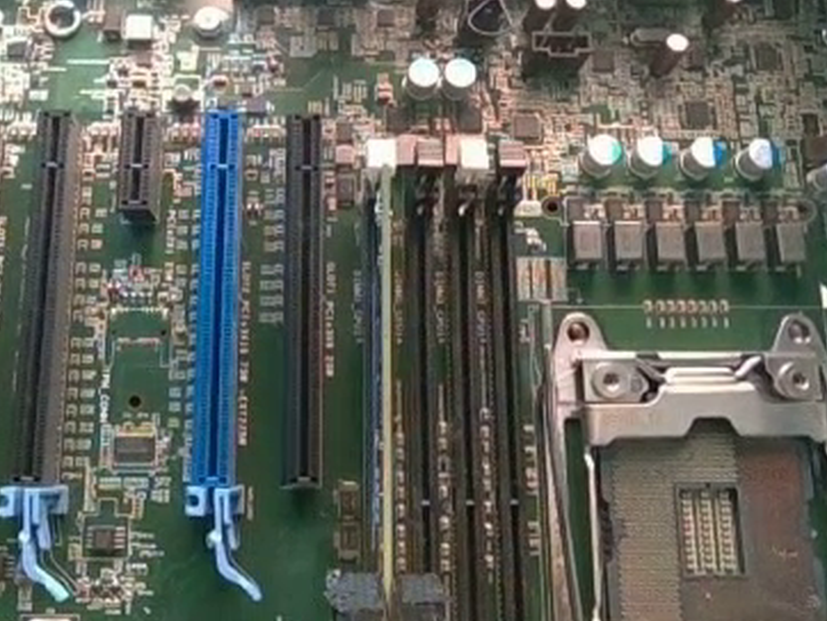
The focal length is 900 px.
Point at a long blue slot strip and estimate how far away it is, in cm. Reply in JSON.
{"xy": [222, 318], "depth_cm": 21.4}
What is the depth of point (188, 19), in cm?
24.1
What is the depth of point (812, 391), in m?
0.22
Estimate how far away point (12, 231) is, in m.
0.22
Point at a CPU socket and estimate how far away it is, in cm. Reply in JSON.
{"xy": [709, 521], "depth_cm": 21.2}
